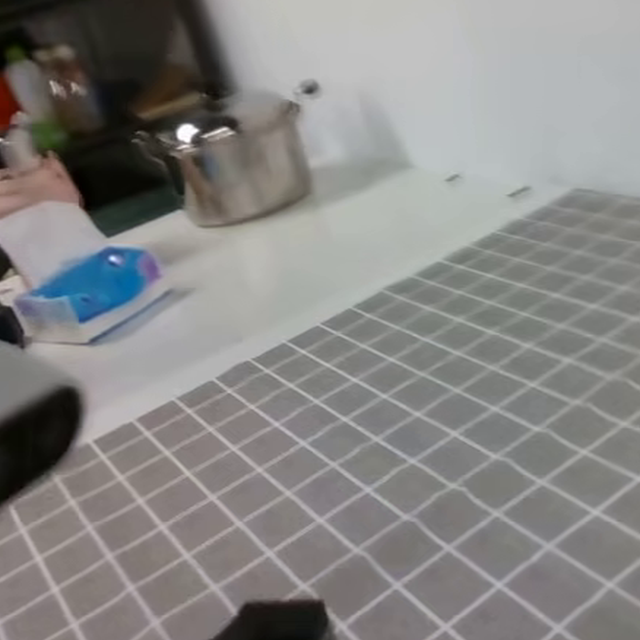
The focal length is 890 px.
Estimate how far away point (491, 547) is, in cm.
51.5
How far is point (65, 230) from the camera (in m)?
1.04
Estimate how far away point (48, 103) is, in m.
1.72
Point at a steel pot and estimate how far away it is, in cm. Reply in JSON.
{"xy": [234, 157], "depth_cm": 122.6}
